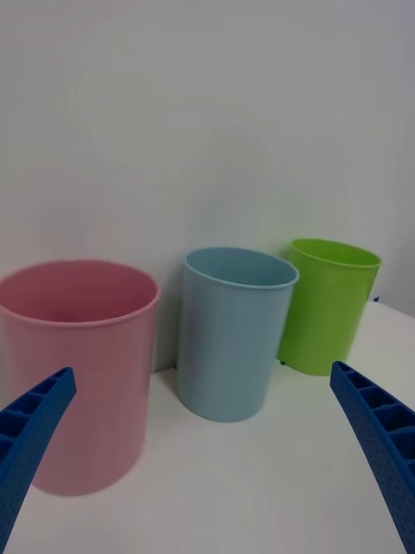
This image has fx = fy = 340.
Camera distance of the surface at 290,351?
64.6 centimeters
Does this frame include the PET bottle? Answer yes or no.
No
